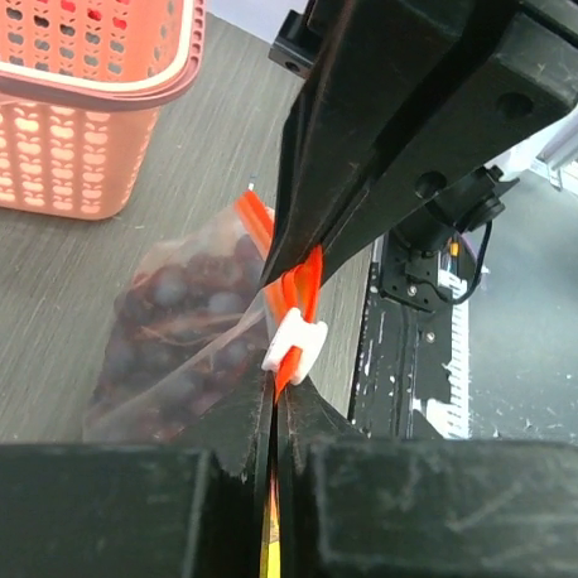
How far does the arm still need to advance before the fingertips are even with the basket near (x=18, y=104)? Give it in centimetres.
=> About 21.6 centimetres.
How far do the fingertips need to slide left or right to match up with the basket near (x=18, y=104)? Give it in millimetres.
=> Left by 166 millimetres.
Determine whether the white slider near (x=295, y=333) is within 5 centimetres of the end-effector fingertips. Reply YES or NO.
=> YES.
